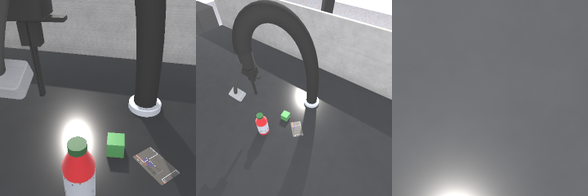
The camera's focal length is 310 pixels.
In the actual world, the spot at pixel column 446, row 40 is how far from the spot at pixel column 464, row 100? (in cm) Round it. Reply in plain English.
The Euclidean distance from the spot at pixel column 446, row 40 to the spot at pixel column 464, row 100 measures 5 cm.
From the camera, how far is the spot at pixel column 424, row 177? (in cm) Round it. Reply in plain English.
Measured from the camera, the spot at pixel column 424, row 177 is 27 cm away.
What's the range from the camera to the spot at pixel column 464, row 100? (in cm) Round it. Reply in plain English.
The spot at pixel column 464, row 100 is at a depth of 26 cm.
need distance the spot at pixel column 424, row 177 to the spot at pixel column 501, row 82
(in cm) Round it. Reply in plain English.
Going straight from the spot at pixel column 424, row 177 to the spot at pixel column 501, row 82 covers 11 cm.
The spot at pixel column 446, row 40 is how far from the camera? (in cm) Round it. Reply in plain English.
The camera is separated from the spot at pixel column 446, row 40 by 24 cm.
